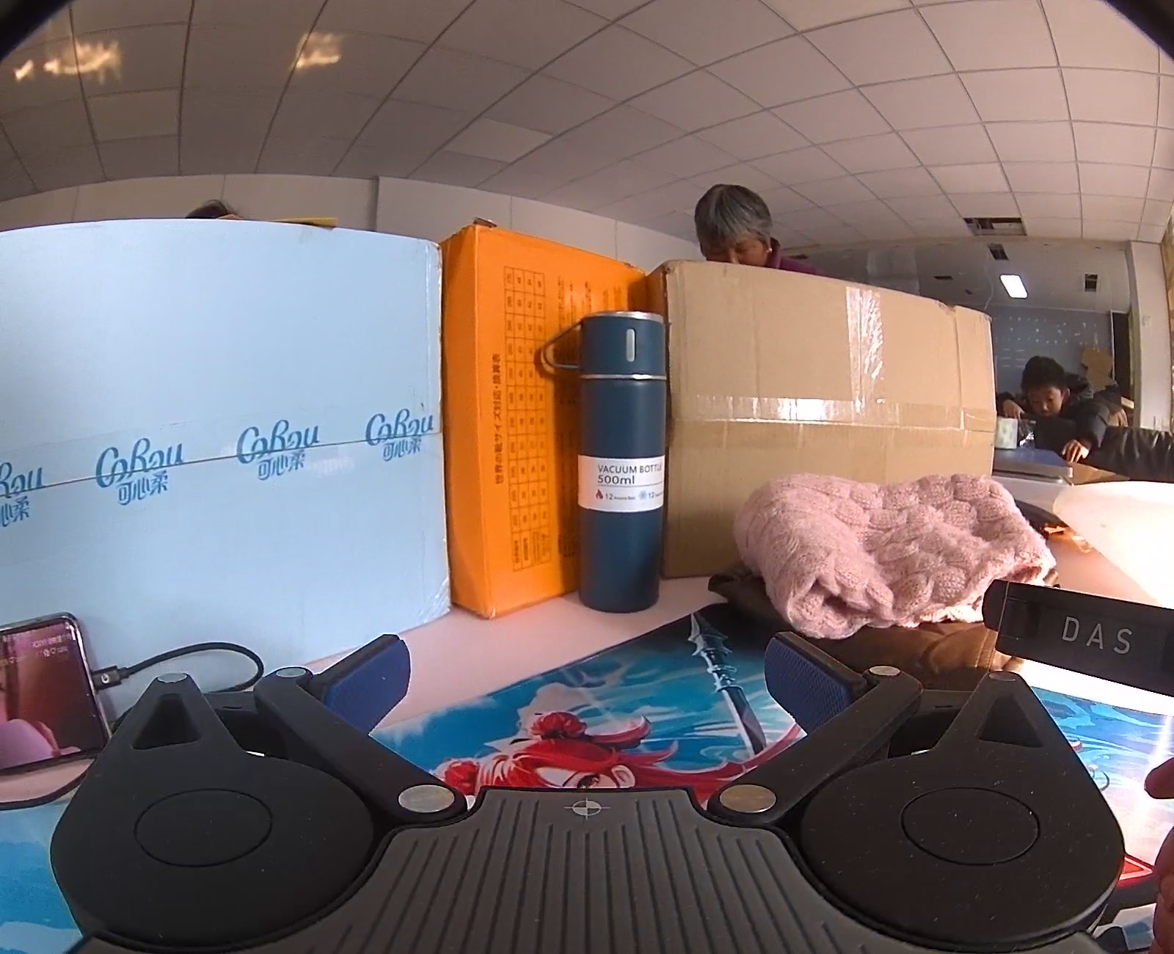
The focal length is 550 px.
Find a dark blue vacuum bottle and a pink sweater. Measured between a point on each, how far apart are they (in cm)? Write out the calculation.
Dark blue vacuum bottle: pixel (622, 469), depth ≈ 39.0 cm
Pink sweater: pixel (887, 551), depth ≈ 31.7 cm
Offset in the image plane ≈ 17.8 cm
Depth offset = 39.0 - 31.7 = 7.3 cm
Straight-line distance = sqrt(offset in the image plane^2 + depth offset^2) = sqrt(17.8^2 + 7.3^2) = 19.2 cm
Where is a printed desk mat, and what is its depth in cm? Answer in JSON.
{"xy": [660, 711], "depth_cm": 27.1}
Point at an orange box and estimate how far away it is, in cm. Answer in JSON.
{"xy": [513, 410], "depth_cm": 39.0}
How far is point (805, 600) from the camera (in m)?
0.283
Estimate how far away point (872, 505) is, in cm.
35.3
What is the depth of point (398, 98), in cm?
232.2
